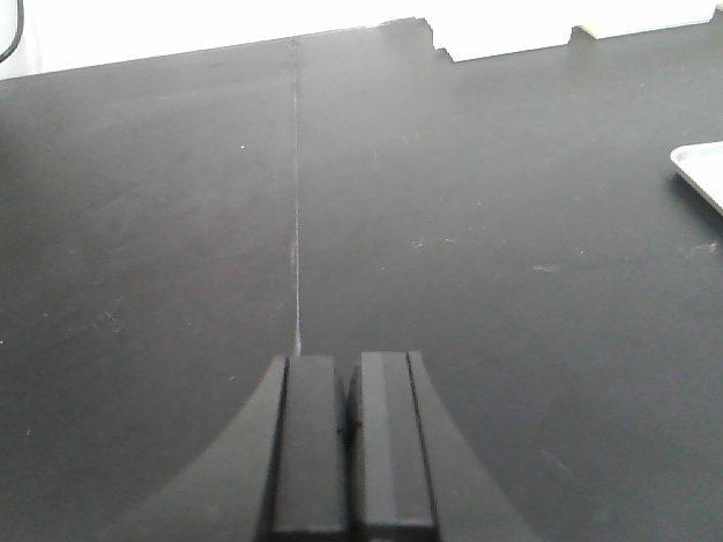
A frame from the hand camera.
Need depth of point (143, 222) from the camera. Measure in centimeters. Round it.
43
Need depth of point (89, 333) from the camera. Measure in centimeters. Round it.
34
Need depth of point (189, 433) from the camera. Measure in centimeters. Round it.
27
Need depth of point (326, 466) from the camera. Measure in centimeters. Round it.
9
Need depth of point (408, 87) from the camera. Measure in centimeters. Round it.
59
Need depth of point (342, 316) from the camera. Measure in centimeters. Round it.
33
